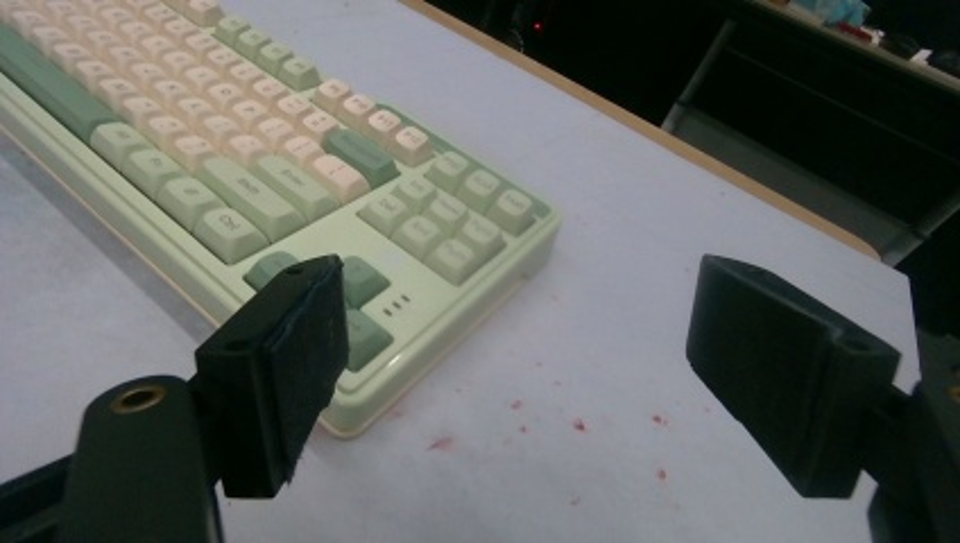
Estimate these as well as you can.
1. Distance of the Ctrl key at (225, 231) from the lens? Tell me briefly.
Depth: 18.2 cm.
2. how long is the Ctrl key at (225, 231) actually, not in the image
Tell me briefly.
Best guess, 2.3 cm.
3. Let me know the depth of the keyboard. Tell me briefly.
Looks like 21.9 cm.
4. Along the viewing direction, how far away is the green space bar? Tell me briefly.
21.9 cm from the camera.
